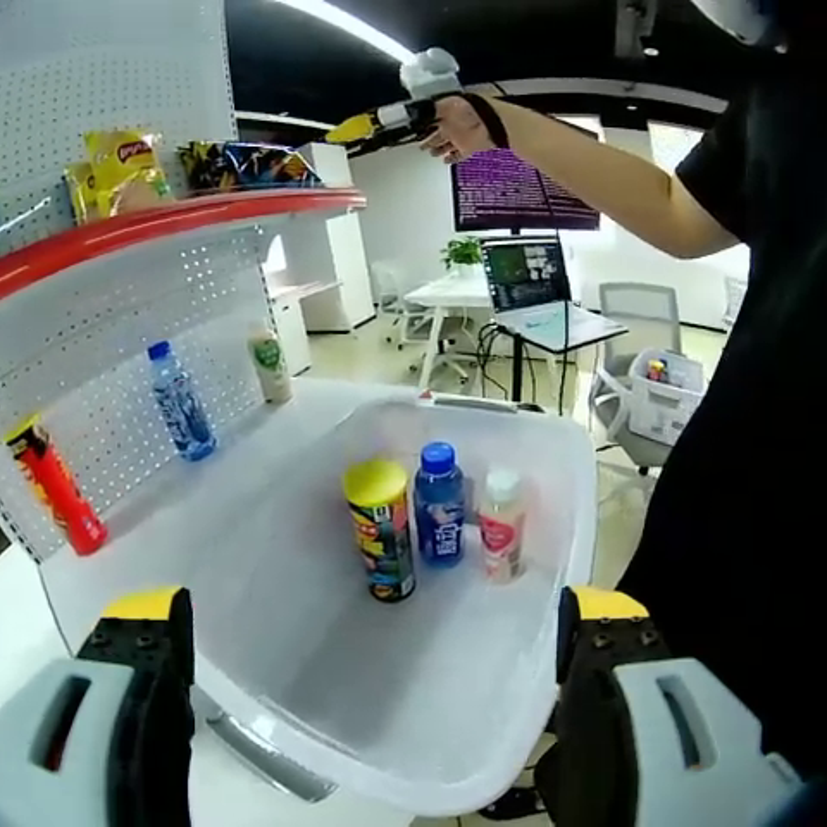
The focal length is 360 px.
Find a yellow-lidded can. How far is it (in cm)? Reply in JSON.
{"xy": [381, 529], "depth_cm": 38.4}
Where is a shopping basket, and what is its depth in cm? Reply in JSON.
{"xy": [543, 464], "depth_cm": 40.7}
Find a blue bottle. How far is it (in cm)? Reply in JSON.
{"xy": [440, 503], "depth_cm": 42.6}
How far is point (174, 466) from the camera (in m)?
0.571
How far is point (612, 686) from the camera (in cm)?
4.7
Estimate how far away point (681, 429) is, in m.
0.916
